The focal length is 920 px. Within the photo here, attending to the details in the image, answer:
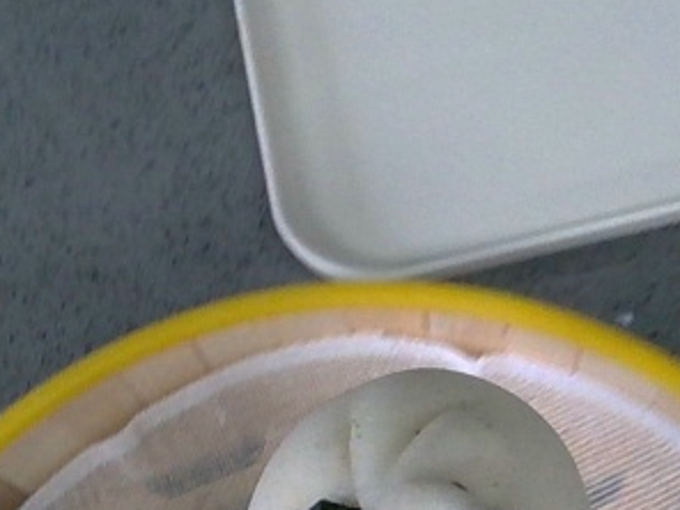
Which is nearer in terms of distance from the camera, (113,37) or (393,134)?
(393,134)

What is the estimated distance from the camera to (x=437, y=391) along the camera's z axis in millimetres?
106

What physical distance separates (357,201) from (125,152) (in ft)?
0.271

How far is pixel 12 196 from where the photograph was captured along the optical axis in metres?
0.306

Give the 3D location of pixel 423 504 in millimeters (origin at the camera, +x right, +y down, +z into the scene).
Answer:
(8, 24, 87)

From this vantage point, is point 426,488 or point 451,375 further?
point 451,375

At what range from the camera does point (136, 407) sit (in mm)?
205

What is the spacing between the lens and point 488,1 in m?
0.319

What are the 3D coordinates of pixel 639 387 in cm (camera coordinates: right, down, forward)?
(6.1, 2.7, 18.4)

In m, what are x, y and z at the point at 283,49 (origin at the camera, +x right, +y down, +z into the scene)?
(-0.019, -0.068, 0.319)

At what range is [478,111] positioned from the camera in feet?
0.956

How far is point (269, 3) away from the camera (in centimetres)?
33.2

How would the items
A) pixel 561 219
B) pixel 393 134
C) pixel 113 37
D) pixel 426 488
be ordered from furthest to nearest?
pixel 113 37 → pixel 393 134 → pixel 561 219 → pixel 426 488

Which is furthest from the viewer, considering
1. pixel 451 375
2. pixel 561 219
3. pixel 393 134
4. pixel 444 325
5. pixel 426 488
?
pixel 393 134

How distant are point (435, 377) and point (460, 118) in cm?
19.2

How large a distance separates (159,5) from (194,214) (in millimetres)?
99

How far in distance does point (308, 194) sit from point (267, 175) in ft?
0.049

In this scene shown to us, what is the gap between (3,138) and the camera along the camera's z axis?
32.2 cm

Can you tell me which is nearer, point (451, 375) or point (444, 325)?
point (451, 375)

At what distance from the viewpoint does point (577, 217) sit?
263 millimetres

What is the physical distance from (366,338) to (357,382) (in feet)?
0.038

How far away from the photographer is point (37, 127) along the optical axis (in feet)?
1.055
